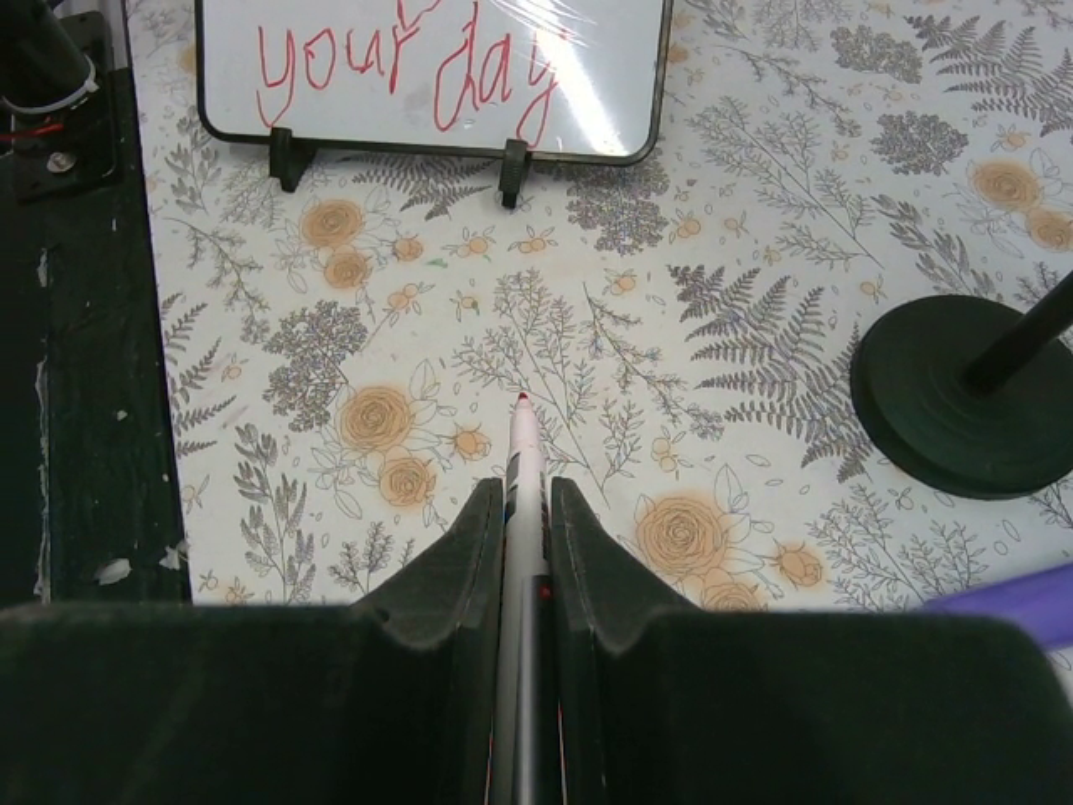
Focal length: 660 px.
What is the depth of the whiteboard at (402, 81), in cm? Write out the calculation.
True size ≈ 29.5 cm
Edges: (198, 81), (661, 81)
Size in pixels = 661 − 198 = 463 px
Distance from the camera = focal length × true size / size in pixels = 660 × 29.5 / 463 = 42.1 cm
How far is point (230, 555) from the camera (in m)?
0.33
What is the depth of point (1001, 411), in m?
0.32
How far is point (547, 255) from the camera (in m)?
0.40
